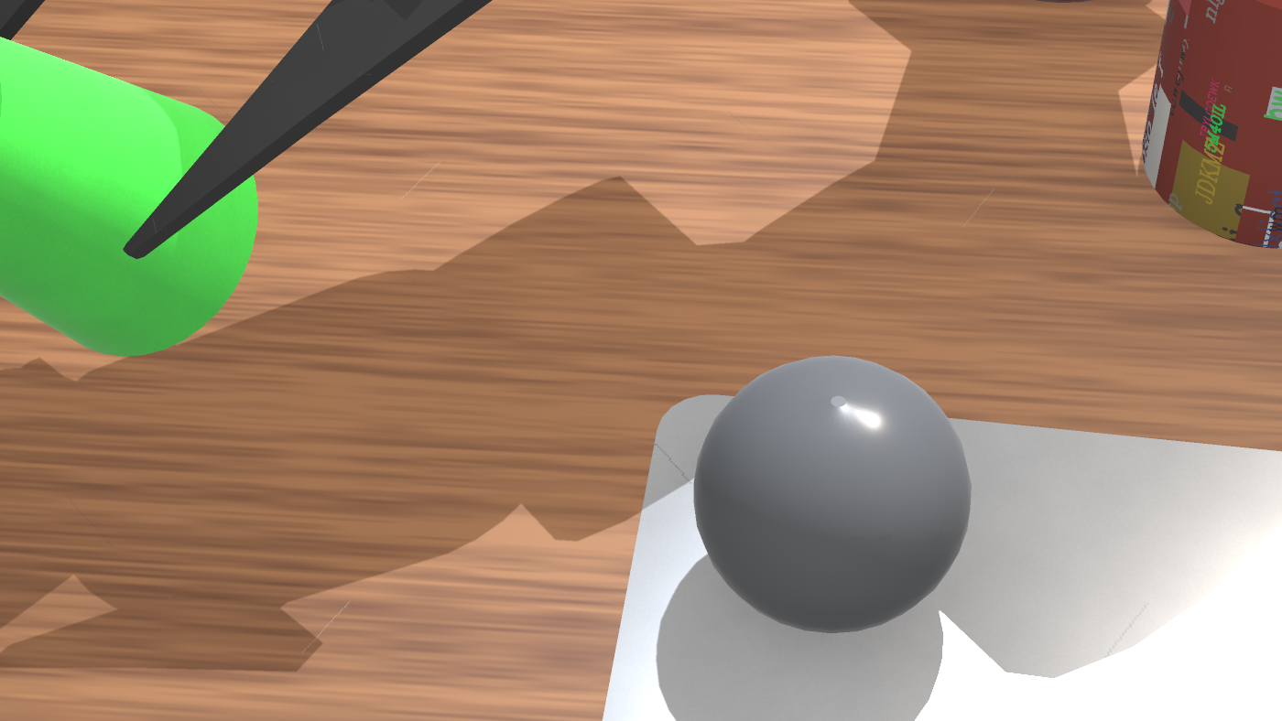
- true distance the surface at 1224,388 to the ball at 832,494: 6.0 in
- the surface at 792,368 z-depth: 23.0 in
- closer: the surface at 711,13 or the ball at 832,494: the ball at 832,494
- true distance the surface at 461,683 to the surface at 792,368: 4.4 in
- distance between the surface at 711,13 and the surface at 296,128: 9.3 in
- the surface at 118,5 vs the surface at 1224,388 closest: the surface at 1224,388
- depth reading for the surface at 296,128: 22.2 in
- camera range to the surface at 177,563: 24.6 in
